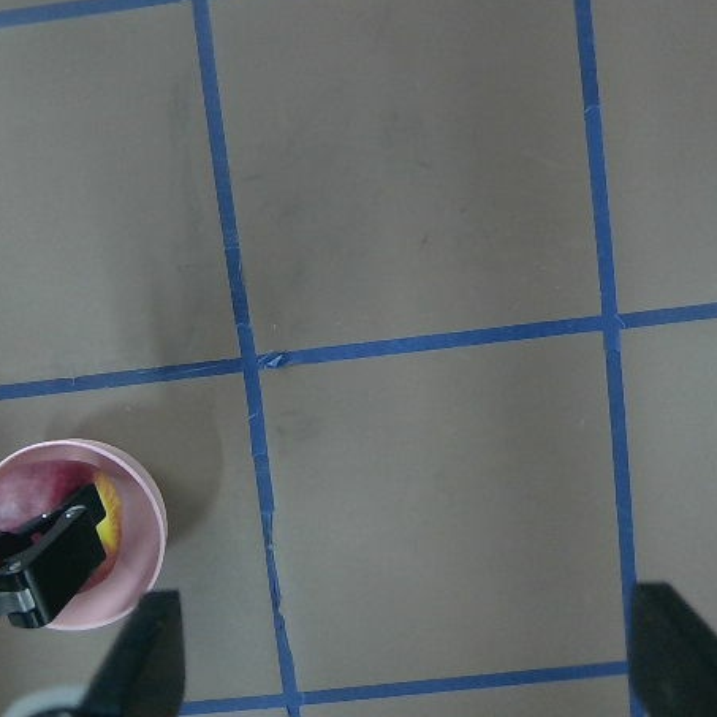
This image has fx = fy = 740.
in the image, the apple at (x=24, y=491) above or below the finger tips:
above
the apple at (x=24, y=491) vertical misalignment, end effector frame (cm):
down by 5.6
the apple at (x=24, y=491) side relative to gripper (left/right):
left
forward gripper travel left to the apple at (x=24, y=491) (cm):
25.4
